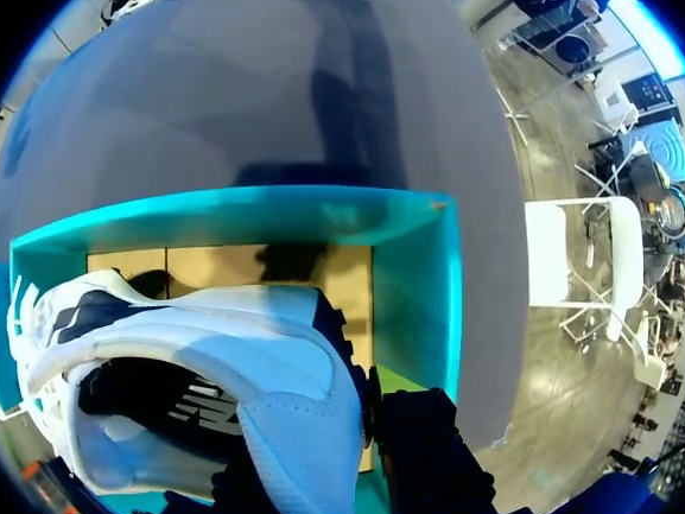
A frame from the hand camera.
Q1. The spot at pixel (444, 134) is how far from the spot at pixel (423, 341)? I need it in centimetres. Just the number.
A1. 26.0

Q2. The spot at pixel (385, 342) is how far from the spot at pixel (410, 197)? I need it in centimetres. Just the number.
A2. 14.5

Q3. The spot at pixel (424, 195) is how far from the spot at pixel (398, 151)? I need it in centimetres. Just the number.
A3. 17.8

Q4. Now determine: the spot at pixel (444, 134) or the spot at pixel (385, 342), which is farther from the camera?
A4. spot at pixel (444, 134)

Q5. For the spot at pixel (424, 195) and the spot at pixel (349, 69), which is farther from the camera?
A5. spot at pixel (349, 69)

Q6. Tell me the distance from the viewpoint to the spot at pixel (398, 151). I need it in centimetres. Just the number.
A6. 26.1

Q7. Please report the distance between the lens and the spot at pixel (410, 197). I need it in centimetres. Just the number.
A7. 10.9

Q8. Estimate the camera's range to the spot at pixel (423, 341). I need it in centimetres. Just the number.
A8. 13.7

